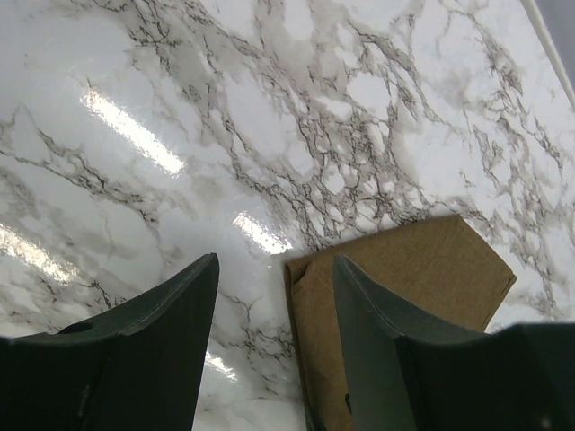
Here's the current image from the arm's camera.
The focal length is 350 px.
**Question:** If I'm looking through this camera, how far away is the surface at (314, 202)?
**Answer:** From where the picture was taken, the surface at (314, 202) is about 34.5 cm away.

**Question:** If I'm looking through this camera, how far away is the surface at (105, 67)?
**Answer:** From where the picture was taken, the surface at (105, 67) is about 25.8 cm away.

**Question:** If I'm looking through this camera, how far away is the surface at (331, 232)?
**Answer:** From where the picture was taken, the surface at (331, 232) is about 35.8 cm away.

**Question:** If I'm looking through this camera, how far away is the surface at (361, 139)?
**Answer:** From where the picture was taken, the surface at (361, 139) is about 36.0 cm away.

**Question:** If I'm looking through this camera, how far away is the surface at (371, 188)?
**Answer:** From where the picture was taken, the surface at (371, 188) is about 37.2 cm away.

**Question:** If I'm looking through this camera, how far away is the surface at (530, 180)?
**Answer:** From where the picture was taken, the surface at (530, 180) is about 48.5 cm away.

